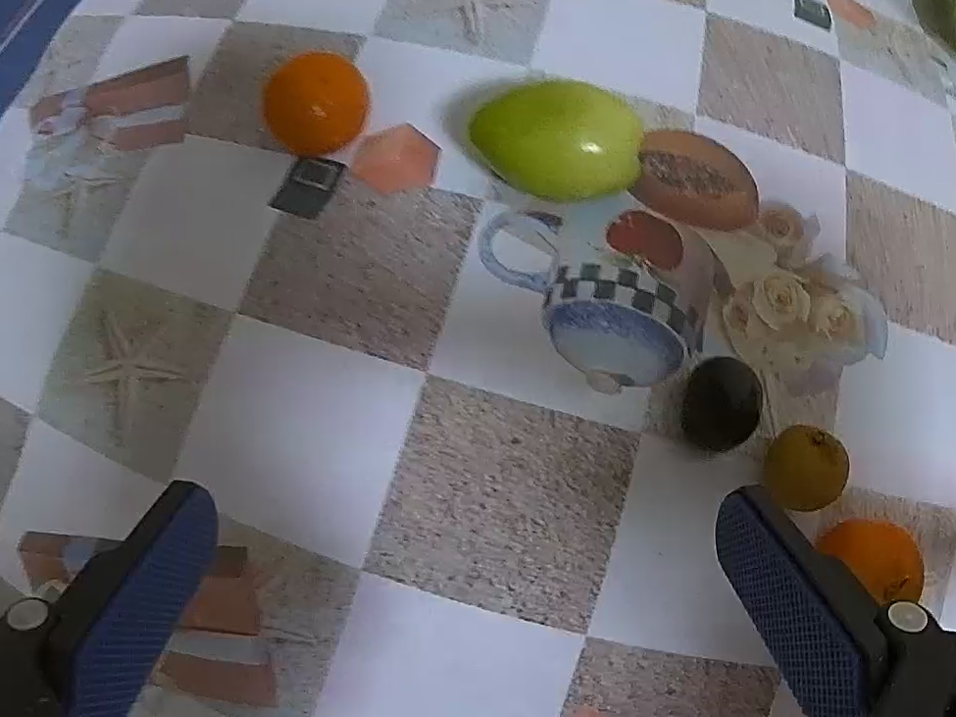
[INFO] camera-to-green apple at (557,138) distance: 17 cm
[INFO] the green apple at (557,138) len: 5 cm
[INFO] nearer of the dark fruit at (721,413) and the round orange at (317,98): the dark fruit
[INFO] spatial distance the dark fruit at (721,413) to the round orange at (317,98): 16 cm
